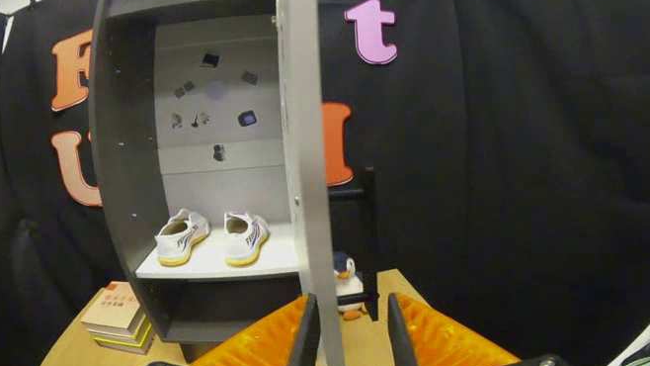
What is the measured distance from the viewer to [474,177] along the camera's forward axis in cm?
107.7

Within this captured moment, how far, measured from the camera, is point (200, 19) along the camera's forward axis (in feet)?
2.160

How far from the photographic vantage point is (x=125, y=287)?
787mm

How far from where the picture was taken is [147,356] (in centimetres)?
61.7

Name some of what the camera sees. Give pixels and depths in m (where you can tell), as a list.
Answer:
- small penguin toy (348, 282): 0.819 m
- cabinet door (305, 122)
- grey shoe cabinet (124, 140): 0.556 m

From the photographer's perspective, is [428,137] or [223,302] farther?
[428,137]

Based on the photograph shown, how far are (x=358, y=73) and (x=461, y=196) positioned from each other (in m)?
0.621

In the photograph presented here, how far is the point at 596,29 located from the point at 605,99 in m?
0.236

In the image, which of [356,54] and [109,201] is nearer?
[109,201]

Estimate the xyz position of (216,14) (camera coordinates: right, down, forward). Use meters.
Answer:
(-0.256, -0.431, 0.613)

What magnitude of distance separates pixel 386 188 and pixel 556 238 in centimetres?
59.5

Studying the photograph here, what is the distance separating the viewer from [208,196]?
0.796 metres

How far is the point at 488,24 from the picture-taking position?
0.899 metres

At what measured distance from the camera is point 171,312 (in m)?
0.649

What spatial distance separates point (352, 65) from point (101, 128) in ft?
2.507

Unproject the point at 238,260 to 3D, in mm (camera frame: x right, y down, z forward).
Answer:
(-160, 164, 567)

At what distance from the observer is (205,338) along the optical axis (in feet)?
1.895

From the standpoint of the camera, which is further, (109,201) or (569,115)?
(569,115)
